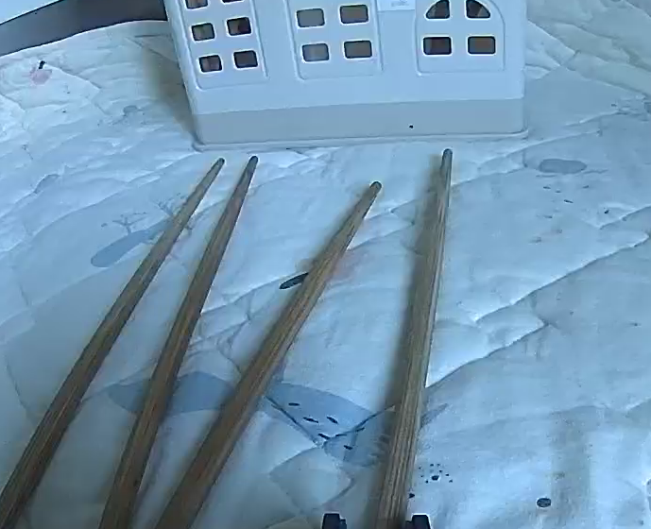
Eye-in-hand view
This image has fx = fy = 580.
- What's the 3D distance pixel [251, 83] to pixel [296, 337]? Measure in inches. Number only.
= 7.2
- What's the 3D distance pixel [110, 2] to pixel [36, 72]? Measure in inches. Number only.
= 3.9
- What's the 3D distance pixel [386, 386] to pixel [199, 22]? Measure in inches. Number only.
= 9.3
- Where along the depth axis is pixel [199, 22], counting from the camera? Measure in inches. Number only.
= 11.7
- Now determine: pixel [251, 83] or pixel [110, 2], which is farther from the camera?
= pixel [110, 2]
